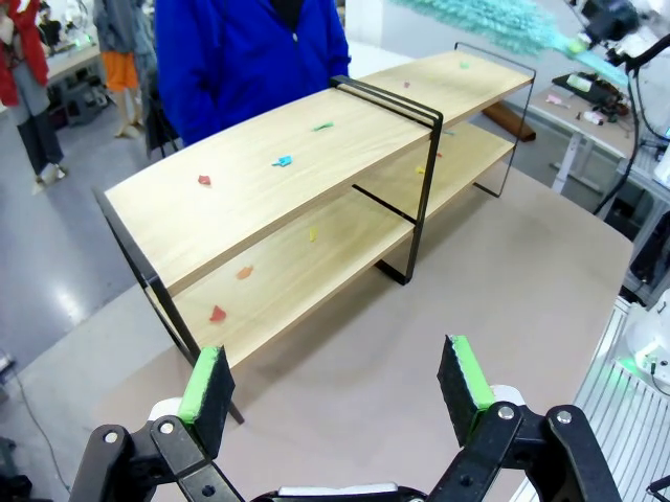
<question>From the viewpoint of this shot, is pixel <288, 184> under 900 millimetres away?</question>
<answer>Yep.</answer>
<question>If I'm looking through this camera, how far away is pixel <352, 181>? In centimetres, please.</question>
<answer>42.2 centimetres.</answer>
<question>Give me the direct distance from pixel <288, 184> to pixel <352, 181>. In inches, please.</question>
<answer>2.9 inches.</answer>
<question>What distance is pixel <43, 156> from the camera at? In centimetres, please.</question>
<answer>224.5 centimetres.</answer>
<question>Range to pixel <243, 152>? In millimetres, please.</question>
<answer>448 millimetres.</answer>
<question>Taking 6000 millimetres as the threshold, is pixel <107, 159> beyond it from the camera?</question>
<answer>Nope.</answer>
